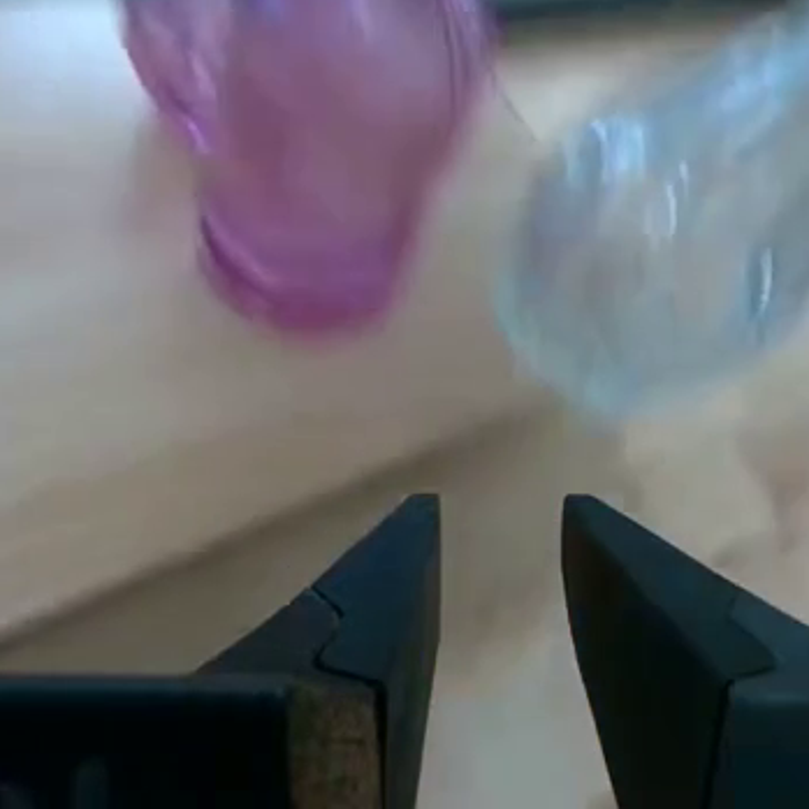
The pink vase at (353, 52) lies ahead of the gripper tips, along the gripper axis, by 8 centimeters.
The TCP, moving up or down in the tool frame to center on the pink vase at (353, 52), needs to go 7 centimeters up.
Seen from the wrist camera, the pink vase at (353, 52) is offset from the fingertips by 3 centimeters to the left.
